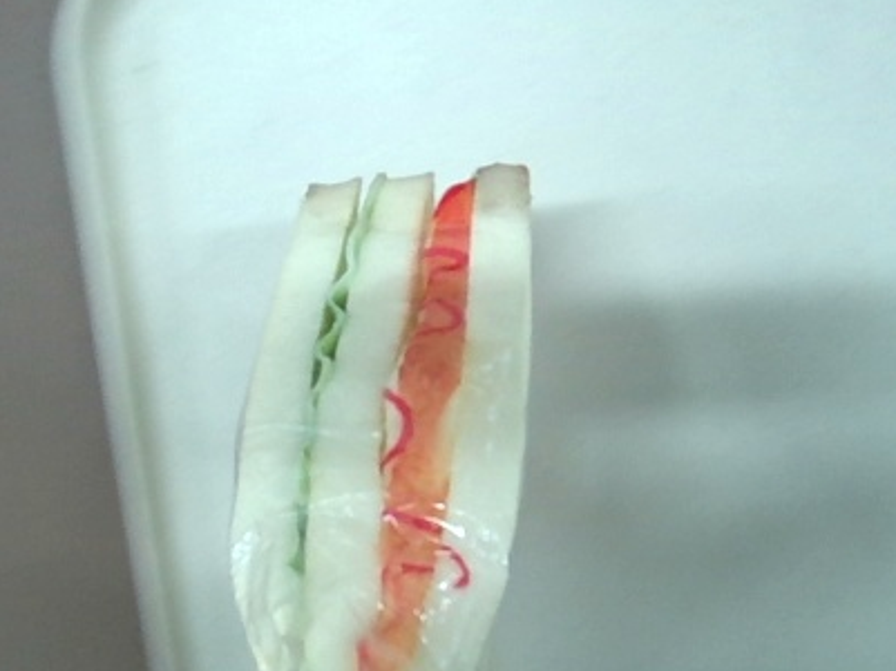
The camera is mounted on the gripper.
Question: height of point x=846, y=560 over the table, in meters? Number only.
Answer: 0.000

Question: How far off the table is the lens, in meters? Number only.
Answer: 0.235

